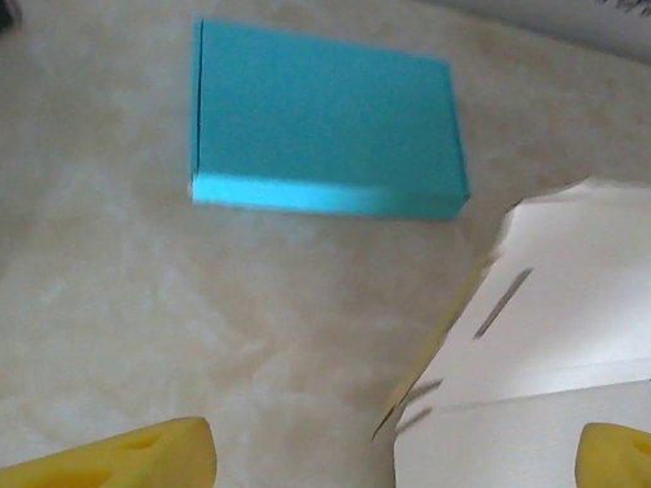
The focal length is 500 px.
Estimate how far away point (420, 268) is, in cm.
37.6
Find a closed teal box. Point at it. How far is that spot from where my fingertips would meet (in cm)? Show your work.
Where the fingertips would meet: at (396, 445), depth ~ 9.4 cm
Closed teal box: at (322, 121), depth ~ 35.6 cm
Forward = object depth - fingertip depth = 35.6 - 9.4 = 26.2 cm
Right of the fingertips ~ -5.0 cm
Down from the fingertips ~ -13.5 cm
Distance = sqrt(forward**2 + right**2 + down**2) = sqrt(26.2**2 + (-5.0)**2 + (-13.5)**2) = 29.9 cm
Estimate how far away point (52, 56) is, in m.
0.34
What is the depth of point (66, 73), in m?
0.34
